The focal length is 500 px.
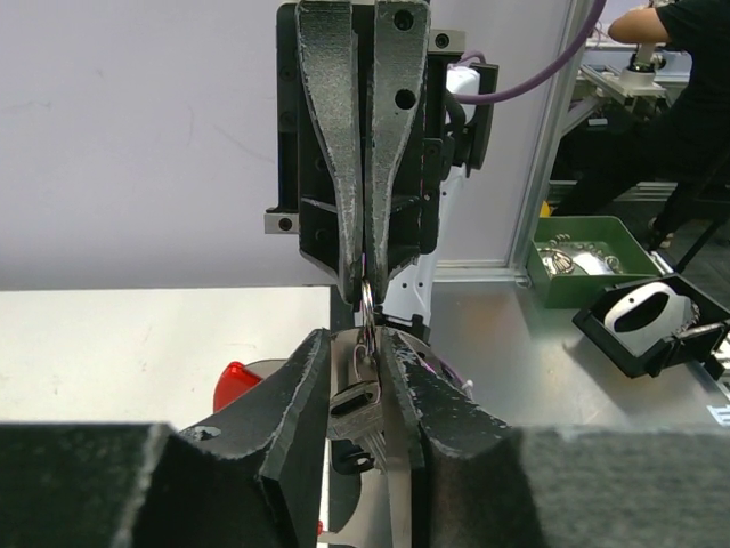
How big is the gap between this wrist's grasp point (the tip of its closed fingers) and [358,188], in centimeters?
5.2

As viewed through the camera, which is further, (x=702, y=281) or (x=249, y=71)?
(x=702, y=281)

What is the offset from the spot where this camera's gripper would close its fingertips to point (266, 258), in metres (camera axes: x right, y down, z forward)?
(-0.170, -0.047, 0.714)

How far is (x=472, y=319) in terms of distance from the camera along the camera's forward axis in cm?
78.4

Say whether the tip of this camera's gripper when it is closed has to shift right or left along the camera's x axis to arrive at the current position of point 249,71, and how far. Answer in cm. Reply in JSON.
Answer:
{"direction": "left", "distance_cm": 15.8}

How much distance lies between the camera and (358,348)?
0.16 m

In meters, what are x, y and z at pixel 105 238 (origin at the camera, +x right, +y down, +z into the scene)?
(-0.436, -0.060, 0.825)

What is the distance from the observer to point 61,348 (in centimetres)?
70.7

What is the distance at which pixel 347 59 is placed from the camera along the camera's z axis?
0.19m

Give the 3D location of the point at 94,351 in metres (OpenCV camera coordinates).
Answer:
(-0.390, 0.111, 0.706)

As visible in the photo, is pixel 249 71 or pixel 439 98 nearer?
pixel 439 98

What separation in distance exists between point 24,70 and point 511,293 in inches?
31.29

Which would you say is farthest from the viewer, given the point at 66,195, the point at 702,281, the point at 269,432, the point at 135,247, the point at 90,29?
the point at 702,281

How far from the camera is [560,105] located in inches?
28.00

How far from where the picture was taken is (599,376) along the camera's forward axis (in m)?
0.69

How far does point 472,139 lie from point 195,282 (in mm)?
559

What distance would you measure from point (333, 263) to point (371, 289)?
1.52 inches

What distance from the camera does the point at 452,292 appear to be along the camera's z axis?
0.84 meters

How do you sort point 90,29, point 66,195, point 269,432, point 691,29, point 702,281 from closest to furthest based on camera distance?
point 269,432
point 90,29
point 66,195
point 691,29
point 702,281

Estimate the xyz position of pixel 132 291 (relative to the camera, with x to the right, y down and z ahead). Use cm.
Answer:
(-38.4, 2.9, 81.3)

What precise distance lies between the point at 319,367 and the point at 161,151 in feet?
2.39

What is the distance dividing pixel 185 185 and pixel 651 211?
2.48 meters

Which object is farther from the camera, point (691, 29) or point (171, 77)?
point (691, 29)

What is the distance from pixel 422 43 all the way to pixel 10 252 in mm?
905

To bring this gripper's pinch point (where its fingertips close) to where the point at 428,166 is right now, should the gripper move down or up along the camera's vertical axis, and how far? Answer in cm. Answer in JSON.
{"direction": "up", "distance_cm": 6.8}

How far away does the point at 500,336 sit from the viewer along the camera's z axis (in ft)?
2.47

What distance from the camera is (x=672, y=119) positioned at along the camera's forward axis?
5.397ft
